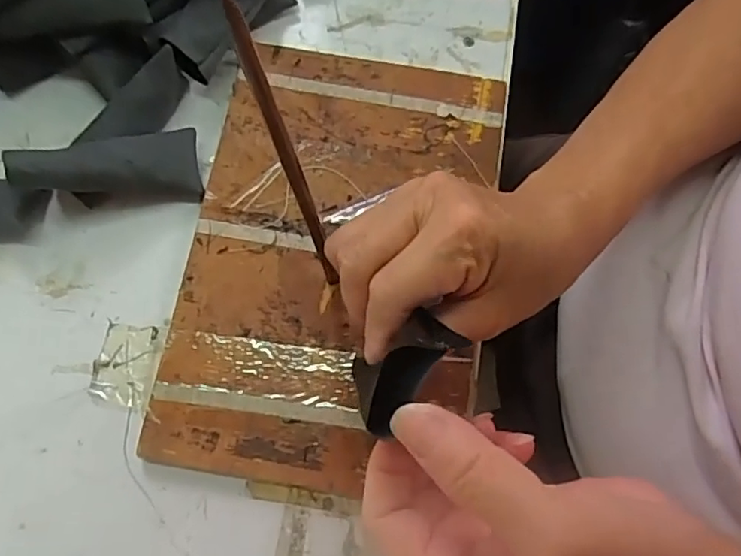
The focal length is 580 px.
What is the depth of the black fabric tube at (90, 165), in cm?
35.2
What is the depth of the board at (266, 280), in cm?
35.8
